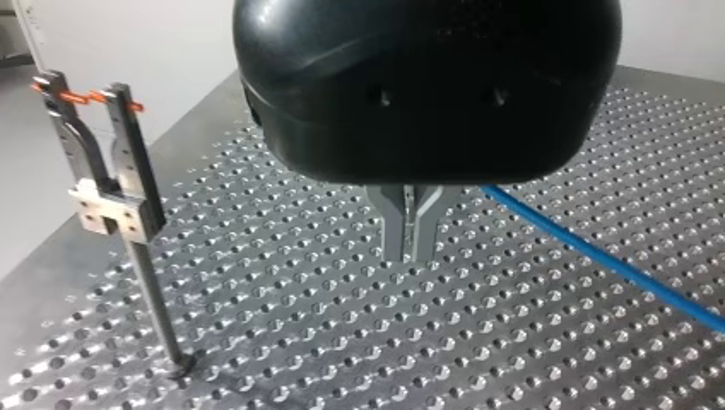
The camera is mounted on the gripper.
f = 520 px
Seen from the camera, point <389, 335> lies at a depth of 0.31 m.
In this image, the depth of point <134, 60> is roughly 1.43 m.
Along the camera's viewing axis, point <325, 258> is 0.35 m out.
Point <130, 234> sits 0.21 m from the camera.
